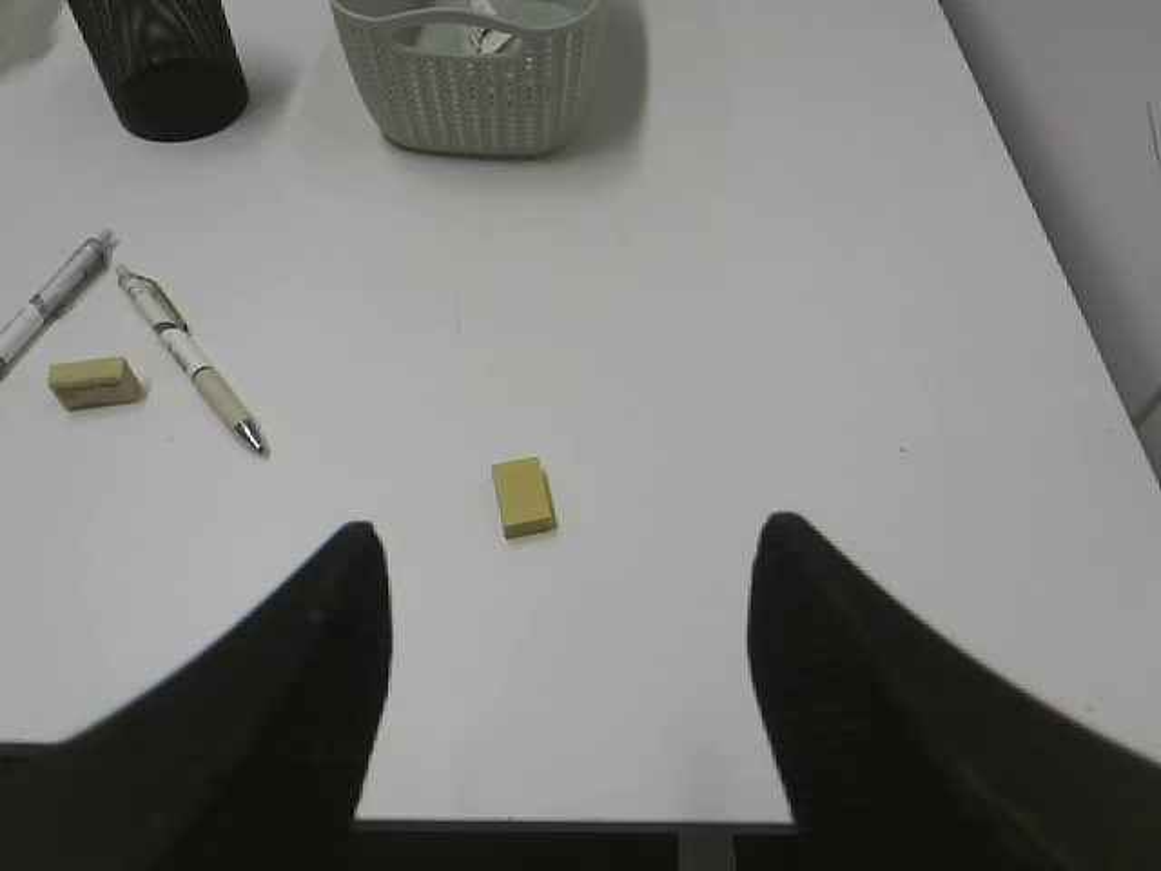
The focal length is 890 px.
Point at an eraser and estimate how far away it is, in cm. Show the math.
Pixel: (523, 498)
Opposite edges: (517, 459), (532, 535)
Span in pixels = √((532 - 517)² + (535 - 459)²) = 77 px
Actual span ≈ 3.4 cm
Depth = focal length × actual span / span in pixels = 890 × 3.4 / 77 = 39.3 cm
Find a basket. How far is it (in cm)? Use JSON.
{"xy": [481, 100], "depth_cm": 48.8}
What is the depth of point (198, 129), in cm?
53.3
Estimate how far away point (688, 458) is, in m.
0.40
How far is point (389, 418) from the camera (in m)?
0.41
